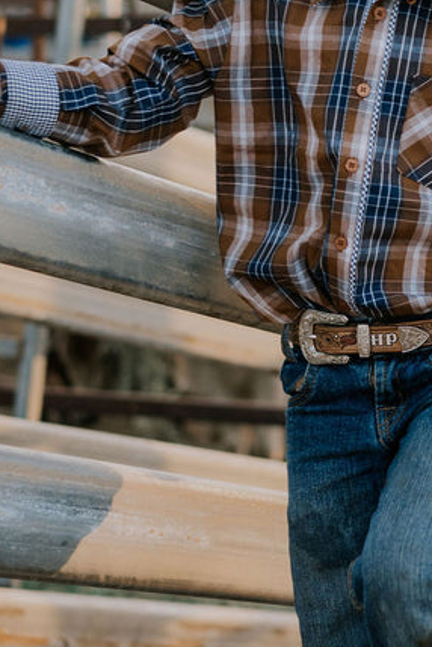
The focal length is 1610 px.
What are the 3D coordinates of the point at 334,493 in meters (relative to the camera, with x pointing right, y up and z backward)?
(0.14, -0.20, -1.91)

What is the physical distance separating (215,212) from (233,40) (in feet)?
0.68

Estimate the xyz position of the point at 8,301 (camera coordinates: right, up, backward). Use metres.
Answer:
(-0.34, 0.04, -2.65)

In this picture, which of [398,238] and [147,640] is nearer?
[398,238]

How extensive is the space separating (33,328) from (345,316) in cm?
263

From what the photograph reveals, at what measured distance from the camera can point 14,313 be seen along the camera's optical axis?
2.66 m

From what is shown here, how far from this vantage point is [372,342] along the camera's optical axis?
1.87 m

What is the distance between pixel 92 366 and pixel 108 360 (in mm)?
451

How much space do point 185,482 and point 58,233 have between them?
1.35ft

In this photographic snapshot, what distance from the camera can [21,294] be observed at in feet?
8.86

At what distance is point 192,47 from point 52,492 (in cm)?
56

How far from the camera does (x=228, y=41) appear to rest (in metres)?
1.94

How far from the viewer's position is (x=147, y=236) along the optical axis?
187cm

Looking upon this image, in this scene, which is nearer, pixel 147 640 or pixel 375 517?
pixel 375 517

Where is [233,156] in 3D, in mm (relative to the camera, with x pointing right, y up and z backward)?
(21, 201, -1938)

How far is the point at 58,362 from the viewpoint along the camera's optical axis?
636cm

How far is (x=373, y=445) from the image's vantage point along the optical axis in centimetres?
190

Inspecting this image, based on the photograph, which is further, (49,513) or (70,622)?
(70,622)

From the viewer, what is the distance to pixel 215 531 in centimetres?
203

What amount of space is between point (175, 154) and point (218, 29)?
0.27 m

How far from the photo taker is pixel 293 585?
203cm
